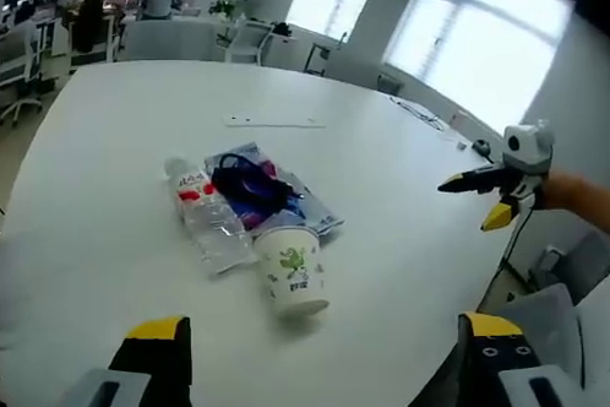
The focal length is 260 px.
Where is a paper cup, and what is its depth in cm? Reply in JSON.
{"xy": [293, 270], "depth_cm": 23.6}
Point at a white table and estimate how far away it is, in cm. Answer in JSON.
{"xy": [109, 282], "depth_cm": 18.8}
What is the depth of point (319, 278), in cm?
24.3
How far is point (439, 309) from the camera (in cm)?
33.6
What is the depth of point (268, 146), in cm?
50.4
